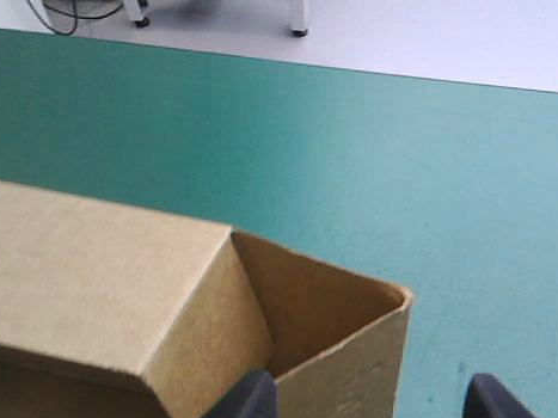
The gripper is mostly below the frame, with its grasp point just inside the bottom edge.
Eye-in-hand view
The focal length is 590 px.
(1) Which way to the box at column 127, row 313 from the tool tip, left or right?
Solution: left
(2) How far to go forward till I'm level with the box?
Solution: approximately 14.1 cm
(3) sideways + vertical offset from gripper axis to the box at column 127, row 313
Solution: 10.9 cm to the left, 4.6 cm down
